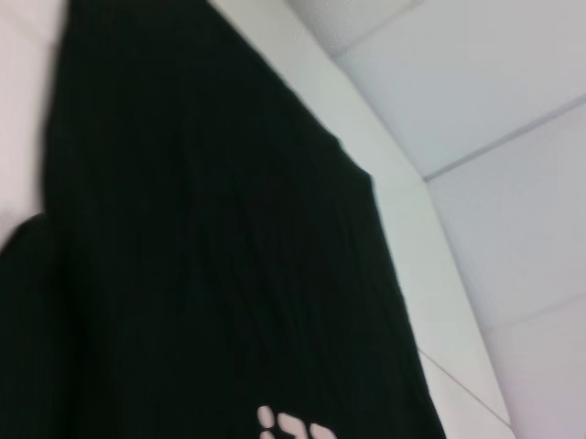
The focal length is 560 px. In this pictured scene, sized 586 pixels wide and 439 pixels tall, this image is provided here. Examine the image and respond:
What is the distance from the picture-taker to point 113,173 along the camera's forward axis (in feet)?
1.080

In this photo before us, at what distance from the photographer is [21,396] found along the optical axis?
0.218 meters

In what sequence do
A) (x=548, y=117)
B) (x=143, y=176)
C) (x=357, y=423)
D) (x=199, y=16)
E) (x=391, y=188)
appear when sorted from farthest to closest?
(x=548, y=117) > (x=391, y=188) > (x=199, y=16) > (x=357, y=423) > (x=143, y=176)

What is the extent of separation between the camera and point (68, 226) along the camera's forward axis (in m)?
0.280

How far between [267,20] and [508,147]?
665mm

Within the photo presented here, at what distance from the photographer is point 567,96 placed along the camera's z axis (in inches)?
44.24

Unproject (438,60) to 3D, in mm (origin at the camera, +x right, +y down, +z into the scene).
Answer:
(283, -304, 1050)

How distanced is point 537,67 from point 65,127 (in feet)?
3.264

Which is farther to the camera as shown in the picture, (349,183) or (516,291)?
(516,291)

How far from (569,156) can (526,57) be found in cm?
21.5

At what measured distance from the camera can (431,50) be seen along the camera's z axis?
40.65 inches

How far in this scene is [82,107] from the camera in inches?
13.22

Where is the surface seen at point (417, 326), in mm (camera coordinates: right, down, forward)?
(169, 135, 727)

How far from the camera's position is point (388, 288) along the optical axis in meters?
0.679

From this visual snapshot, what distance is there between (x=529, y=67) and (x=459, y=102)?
0.457ft

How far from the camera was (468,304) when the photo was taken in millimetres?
1081

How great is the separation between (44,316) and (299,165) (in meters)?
0.398

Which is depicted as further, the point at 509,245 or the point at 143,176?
the point at 509,245

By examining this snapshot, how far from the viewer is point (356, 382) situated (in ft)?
1.595

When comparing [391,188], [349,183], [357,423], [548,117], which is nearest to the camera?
[357,423]

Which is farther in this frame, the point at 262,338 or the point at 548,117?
the point at 548,117

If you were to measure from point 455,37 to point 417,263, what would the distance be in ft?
1.430

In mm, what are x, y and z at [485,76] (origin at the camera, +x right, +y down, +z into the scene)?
(382, -282, 1079)
